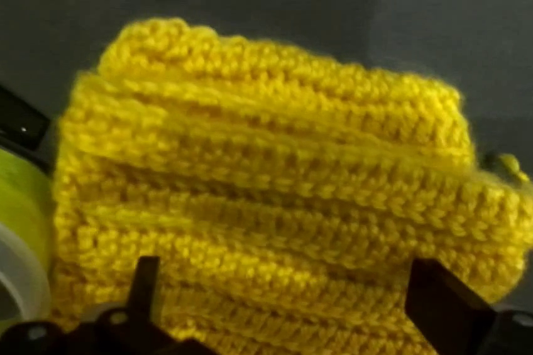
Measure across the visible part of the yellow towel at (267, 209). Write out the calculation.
Real size ~ 16.7 cm
Edges: (56, 159), (525, 270)
Size in pixels = sqrt((525 - 56)**2 + (270 - 159)**2) = 482 px
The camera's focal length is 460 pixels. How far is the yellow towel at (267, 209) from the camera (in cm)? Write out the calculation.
Depth = focal length * real size / size in pixels = 460 * 16.7 / 482 = 15.9 cm
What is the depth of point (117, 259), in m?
0.165
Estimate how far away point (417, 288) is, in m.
0.155
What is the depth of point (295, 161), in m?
0.146
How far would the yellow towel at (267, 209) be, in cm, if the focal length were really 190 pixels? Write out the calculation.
Depth = focal length * real size / size in pixels = 190 * 16.7 / 482 = 6.6 cm
